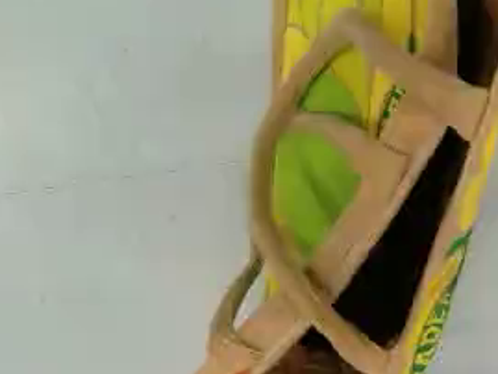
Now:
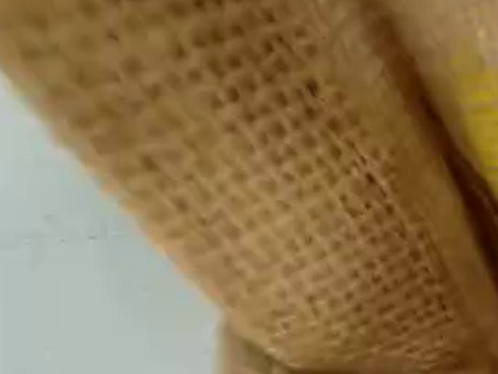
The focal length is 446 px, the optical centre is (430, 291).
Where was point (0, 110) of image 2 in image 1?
[51, 66]
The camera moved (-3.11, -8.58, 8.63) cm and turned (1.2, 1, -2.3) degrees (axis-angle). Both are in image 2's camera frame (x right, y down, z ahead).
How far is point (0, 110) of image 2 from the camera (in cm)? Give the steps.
Same point in image 1: (51, 66)
Lens distortion: too large to triangulate
Estimated depth ~ 35.7 cm
